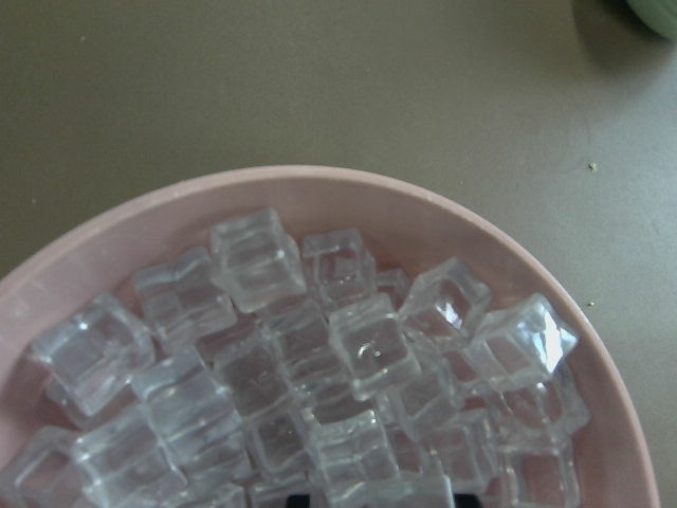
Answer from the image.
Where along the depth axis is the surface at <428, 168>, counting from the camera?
25.9 cm
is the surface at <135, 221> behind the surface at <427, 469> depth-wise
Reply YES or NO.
NO
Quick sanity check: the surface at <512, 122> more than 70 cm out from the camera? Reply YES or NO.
NO
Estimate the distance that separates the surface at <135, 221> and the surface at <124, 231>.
0.4 cm
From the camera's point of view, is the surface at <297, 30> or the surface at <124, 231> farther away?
the surface at <297, 30>
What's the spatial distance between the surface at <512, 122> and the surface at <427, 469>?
20.4 cm
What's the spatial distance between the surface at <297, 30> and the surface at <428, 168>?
9.8 cm
